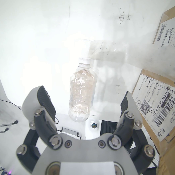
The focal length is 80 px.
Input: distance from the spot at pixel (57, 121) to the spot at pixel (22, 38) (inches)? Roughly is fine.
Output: They're about 48 in apart.
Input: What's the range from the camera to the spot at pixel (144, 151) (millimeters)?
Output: Roughly 61 mm.
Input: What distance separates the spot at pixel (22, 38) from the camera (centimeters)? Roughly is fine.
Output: 21 cm or so.
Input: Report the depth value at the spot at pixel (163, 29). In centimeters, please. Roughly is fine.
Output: Roughly 15 cm.
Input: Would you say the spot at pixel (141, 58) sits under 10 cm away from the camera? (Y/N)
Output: N
